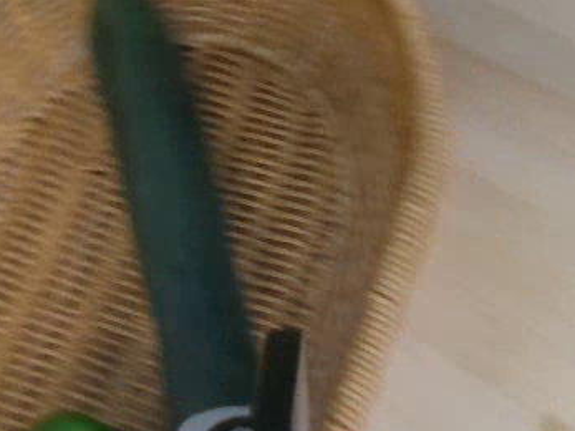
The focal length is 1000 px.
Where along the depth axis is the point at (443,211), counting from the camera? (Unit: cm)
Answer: approx. 41.2 centimeters
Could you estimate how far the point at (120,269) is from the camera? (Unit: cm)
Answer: approx. 43.5 centimeters
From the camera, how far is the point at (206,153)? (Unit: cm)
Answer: approx. 40.1 centimeters
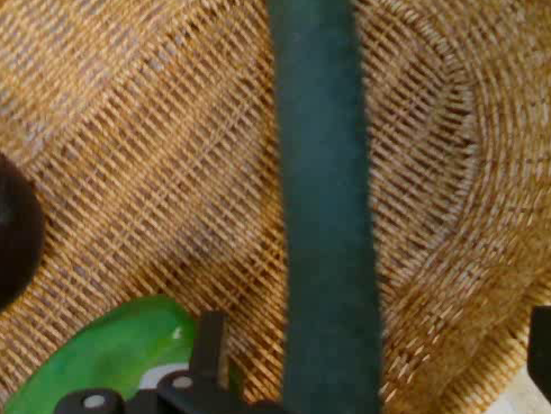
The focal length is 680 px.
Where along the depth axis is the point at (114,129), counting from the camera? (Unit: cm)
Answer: approx. 33.2 centimeters
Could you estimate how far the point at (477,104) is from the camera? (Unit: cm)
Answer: approx. 31.4 centimeters
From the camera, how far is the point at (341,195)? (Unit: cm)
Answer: approx. 25.9 centimeters
